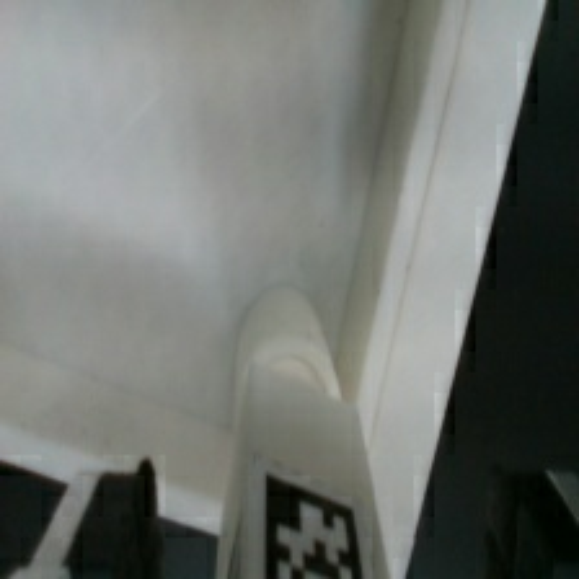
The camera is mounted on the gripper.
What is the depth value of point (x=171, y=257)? 14 centimetres
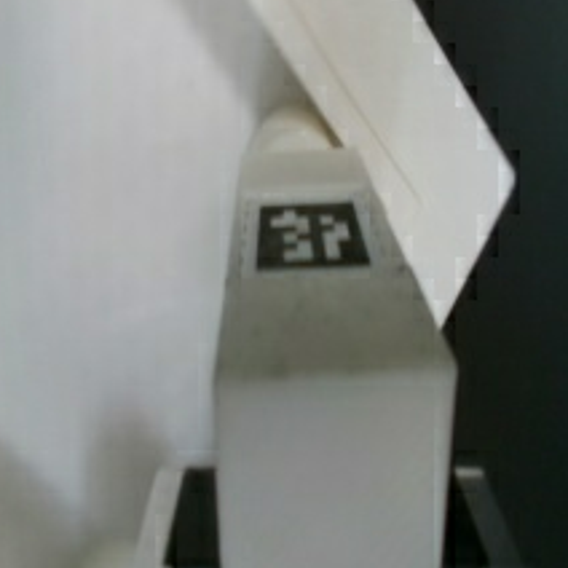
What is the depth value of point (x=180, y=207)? 14 centimetres
